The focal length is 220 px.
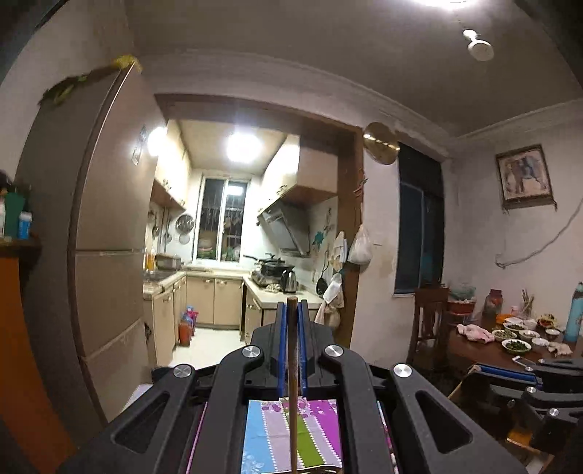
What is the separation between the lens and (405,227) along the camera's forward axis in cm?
170.8

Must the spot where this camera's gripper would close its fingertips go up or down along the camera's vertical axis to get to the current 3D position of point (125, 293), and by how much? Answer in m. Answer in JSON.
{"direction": "down", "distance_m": 0.166}

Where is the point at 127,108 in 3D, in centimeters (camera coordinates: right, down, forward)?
(-61.8, -52.9, 55.5)

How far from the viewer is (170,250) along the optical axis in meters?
3.036

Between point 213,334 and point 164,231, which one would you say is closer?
point 213,334

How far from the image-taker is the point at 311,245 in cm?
229.1

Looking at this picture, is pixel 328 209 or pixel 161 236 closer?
pixel 328 209

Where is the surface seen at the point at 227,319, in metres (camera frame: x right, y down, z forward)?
(-0.859, 0.980, 2.889)

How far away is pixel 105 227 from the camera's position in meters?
0.608

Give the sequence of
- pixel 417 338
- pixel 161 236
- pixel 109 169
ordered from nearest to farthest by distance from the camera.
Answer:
pixel 109 169 → pixel 417 338 → pixel 161 236

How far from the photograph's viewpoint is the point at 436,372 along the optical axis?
1332 millimetres

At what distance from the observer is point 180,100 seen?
1.125 metres

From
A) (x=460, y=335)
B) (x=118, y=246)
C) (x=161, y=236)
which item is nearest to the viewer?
(x=118, y=246)

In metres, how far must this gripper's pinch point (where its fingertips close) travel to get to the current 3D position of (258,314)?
1.628

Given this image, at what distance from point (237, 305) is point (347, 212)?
6.573ft

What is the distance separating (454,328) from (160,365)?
221.0 centimetres

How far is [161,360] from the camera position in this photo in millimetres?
1446

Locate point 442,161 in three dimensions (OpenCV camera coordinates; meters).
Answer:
(1.694, -0.964, 1.939)

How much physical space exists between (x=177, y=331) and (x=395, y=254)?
229.8cm

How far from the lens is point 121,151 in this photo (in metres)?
0.612

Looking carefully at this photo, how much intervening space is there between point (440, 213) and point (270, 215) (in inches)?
75.68

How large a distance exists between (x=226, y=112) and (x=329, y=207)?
3.823 feet

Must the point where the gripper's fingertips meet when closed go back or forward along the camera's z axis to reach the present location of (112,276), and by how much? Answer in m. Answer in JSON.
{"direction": "forward", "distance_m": 0.543}

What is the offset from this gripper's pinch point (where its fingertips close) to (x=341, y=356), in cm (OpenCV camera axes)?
(1.9, 0.6, -5.5)

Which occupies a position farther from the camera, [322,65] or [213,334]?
[213,334]

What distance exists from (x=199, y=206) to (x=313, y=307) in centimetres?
252.1

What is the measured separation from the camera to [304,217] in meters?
2.360
